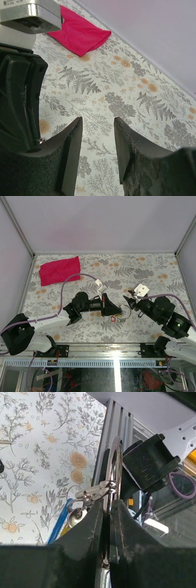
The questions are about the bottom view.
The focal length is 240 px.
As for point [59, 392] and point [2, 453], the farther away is point [59, 392].
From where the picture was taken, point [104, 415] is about 0.612 metres away.
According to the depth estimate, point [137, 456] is 0.384 metres from the camera.
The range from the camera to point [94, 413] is 0.588 metres.
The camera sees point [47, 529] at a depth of 0.368 metres.
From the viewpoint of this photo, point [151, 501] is 0.559 metres away.
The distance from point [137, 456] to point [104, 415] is 0.273 metres.
